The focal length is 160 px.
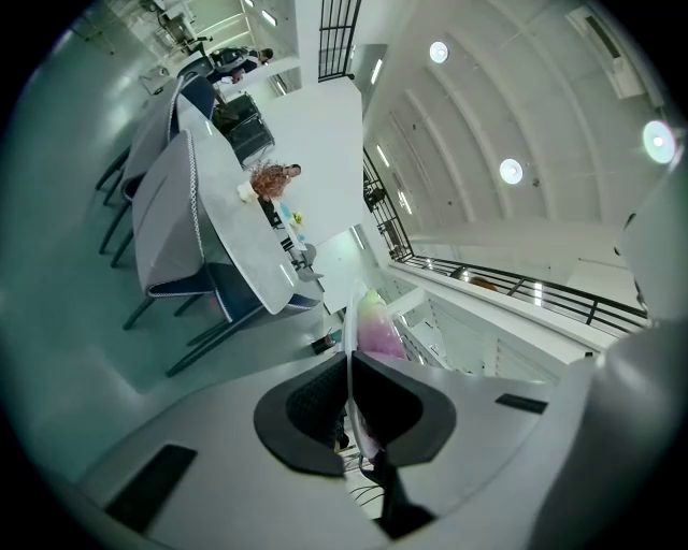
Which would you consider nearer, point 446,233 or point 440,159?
point 440,159

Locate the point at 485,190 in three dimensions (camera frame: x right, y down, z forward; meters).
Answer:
(4.489, -2.707, 3.974)

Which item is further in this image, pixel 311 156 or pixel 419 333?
pixel 311 156

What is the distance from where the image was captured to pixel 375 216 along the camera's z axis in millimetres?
5660

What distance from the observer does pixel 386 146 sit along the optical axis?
259.34 inches

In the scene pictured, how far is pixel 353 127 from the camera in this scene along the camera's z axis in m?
3.230

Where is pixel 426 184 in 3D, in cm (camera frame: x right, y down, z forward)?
(342.4, -388.4, 609.6)

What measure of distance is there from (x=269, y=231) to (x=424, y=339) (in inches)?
95.58

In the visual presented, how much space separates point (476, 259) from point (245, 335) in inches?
273.52

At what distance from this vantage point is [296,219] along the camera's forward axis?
6.757ft

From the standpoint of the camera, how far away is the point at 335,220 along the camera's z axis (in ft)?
12.019

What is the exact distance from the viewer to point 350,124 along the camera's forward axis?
3.201 meters

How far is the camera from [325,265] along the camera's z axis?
645.8 centimetres

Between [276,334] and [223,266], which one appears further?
[276,334]

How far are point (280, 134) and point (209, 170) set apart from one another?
3882 mm

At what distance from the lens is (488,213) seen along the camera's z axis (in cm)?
429.6

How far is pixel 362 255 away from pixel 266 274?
6120 mm

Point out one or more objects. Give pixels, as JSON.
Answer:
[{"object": "purple eggplant", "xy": [377, 330]}, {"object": "plate", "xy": [349, 338]}]
